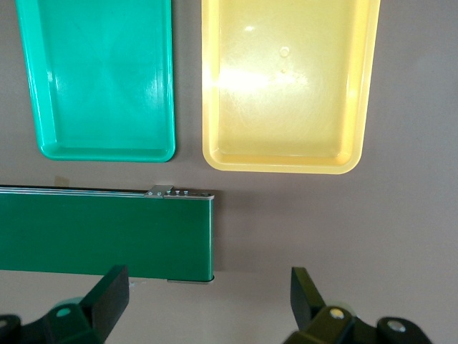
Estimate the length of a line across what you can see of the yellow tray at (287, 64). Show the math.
Actual size ≈ 26.3 cm
Edges: (202, 87), (368, 87)
Size in pixels = 368 - 202 = 166 px
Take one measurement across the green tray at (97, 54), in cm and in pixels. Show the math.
Actual size ≈ 25.0 cm
Edges: (29, 82), (172, 78)
Size in pixels = √((172 - 29)² + (82 - 78)²) = 143 px
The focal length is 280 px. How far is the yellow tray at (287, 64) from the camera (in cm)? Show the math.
Depth = focal length × actual size / size in pixels = 280 × 26.3 / 166 = 44.4 cm
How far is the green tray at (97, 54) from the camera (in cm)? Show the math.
Depth = focal length × actual size / size in pixels = 280 × 25.0 / 143 = 49.0 cm
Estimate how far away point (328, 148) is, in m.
0.482
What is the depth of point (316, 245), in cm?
52.5
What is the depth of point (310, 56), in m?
0.449
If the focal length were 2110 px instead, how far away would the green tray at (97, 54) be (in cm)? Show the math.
Depth = focal length × actual size / size in pixels = 2110 × 25.0 / 143 = 368.9 cm
